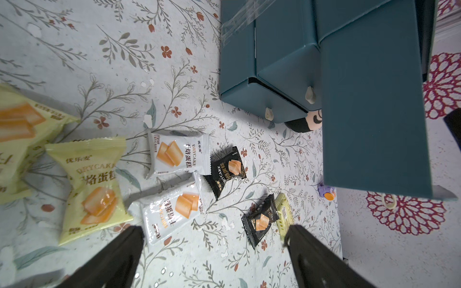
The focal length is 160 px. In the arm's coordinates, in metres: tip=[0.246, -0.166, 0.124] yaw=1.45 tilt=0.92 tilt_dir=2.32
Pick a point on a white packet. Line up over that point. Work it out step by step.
White packet: pixel (178, 153)
Where the gripper would land: (156, 207)
Gap right in the image ≈ 0.024 m
Gap up in the image ≈ 0.055 m
Image right, in the arm's axes = (cos(yaw), sin(yaw)) = (cos(1.45), sin(1.45)) = (0.121, 0.993)
Image up, in the arm's axes = (-sin(yaw), cos(yaw)) = (-0.993, 0.121)
Move = gap right * image right + gap up * image up = 0.024 * (0.121, 0.993) + 0.055 * (-0.993, 0.121) = (-0.052, 0.030) m
Target = tip + move = (0.246, -0.166) + (-0.052, 0.030) = (0.194, -0.136) m
Distance to move = sqrt((-0.052)^2 + 0.030^2) = 0.060 m
Already lined up (within 0.02 m)? 0.060 >= 0.02, so no
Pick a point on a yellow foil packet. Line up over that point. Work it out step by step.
Yellow foil packet: pixel (88, 159)
Where the gripper would land: (156, 207)
Gap right in the image ≈ -0.062 m
Gap up in the image ≈ 0.043 m
Image right, in the arm's axes = (cos(yaw), sin(yaw)) = (cos(1.45), sin(1.45)) = (0.121, 0.993)
Image up, in the arm's axes = (-sin(yaw), cos(yaw)) = (-0.993, 0.121)
Move = gap right * image right + gap up * image up = -0.062 * (0.121, 0.993) + 0.043 * (-0.993, 0.121) = (-0.050, -0.056) m
Target = tip + move = (0.246, -0.166) + (-0.050, -0.056) = (0.196, -0.222) m
Distance to move = sqrt((-0.050)^2 + (-0.056)^2) = 0.075 m
Already lined up (within 0.02 m)? 0.075 >= 0.02, so no
